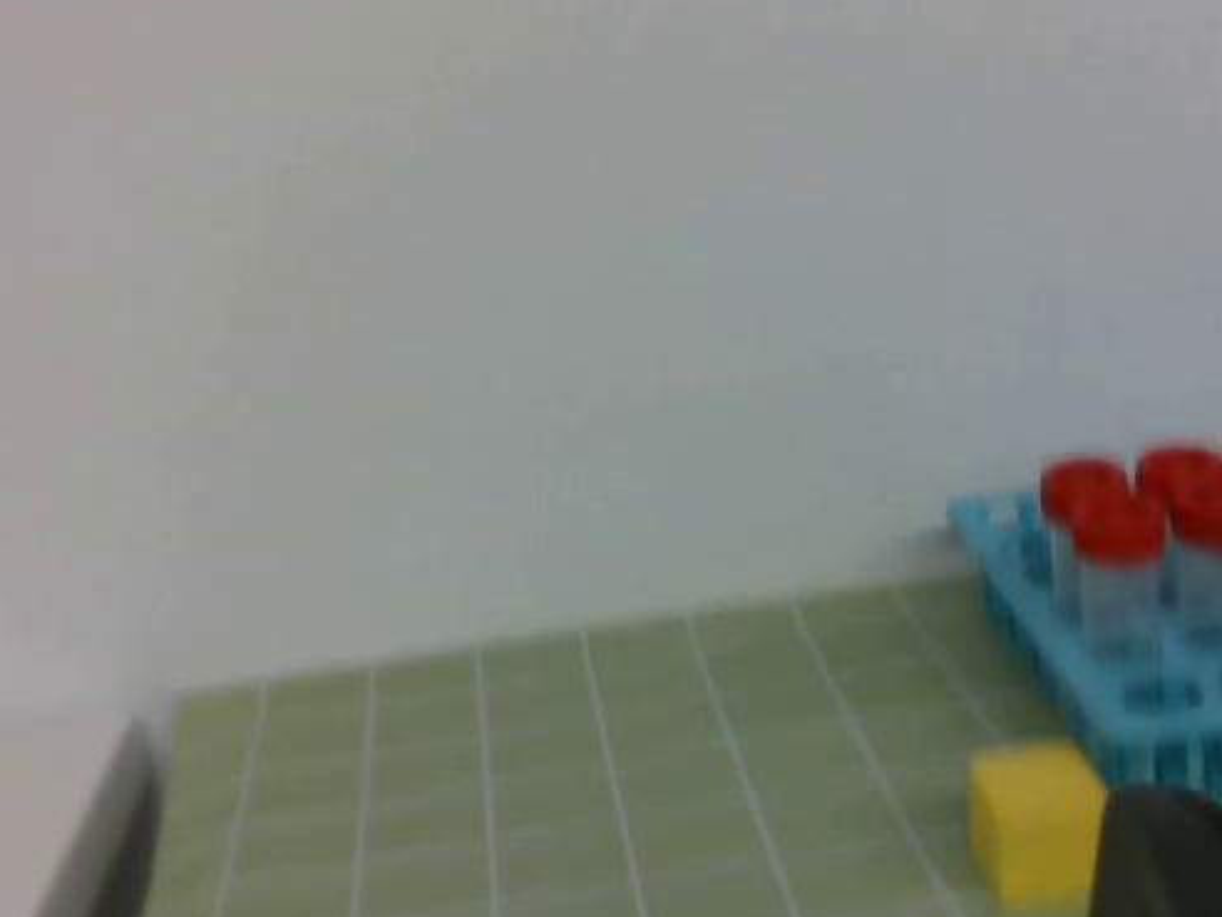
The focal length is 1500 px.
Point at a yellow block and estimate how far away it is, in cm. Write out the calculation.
Location: (1036, 821)
Edges: (1036, 741), (1036, 908)
Span in the image = 908 - 741 = 167 px
Physical span ~ 5.7 cm
Distance = focal length * physical span / span in the image = 1500 * 5.7 / 167 = 51.2 cm
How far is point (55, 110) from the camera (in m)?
0.620
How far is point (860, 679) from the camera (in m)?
0.696
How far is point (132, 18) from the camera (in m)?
0.608
